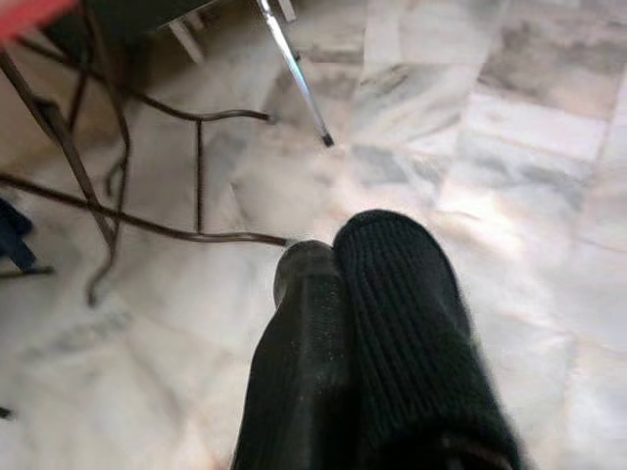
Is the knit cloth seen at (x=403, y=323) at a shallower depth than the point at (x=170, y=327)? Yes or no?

Yes

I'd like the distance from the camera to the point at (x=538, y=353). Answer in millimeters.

Approx. 671 millimeters

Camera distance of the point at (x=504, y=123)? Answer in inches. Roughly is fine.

Approx. 35 inches

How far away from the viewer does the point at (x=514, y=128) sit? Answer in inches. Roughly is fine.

Approx. 35 inches

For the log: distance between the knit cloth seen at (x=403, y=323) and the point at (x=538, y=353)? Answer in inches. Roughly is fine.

Approx. 29 inches

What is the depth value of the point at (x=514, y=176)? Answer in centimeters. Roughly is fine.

Approx. 84 centimeters

